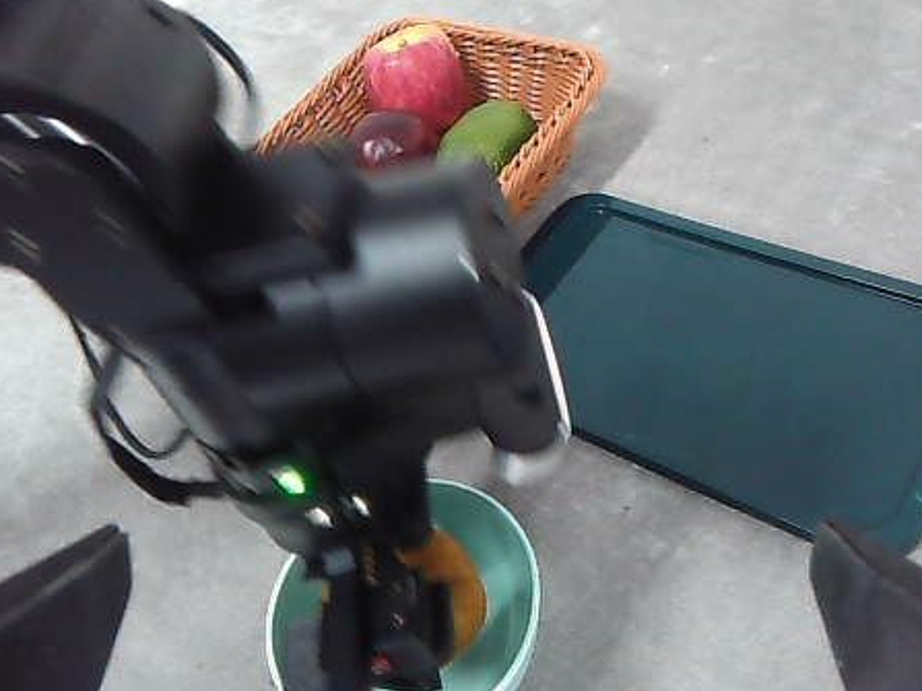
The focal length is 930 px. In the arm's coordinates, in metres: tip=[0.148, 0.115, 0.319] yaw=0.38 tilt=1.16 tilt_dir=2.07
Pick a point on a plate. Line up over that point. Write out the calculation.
Plate: at (753, 364)
Spot straight below the gripper: below the image
Gap right in the image: about 0.079 m
Gap up in the image: about 0.266 m
Image right, in the arm's axes = (cos(yaw), sin(yaw)) = (cos(0.38), sin(0.38)) = (0.929, 0.371)
Image up, in the arm's axes = (-sin(yaw), cos(yaw)) = (-0.371, 0.929)
Move = gap right * image right + gap up * image up = 0.079 * (0.929, 0.371) + 0.266 * (-0.371, 0.929) = (-0.025, 0.276) m
Goal = tip + move = (0.148, 0.115) + (-0.025, 0.276) = (0.123, 0.391) m
Length of the move = sqrt((-0.025)^2 + 0.276^2) = 0.277 m
Lined up already (within 0.02 m)? 0.277 >= 0.02, so no
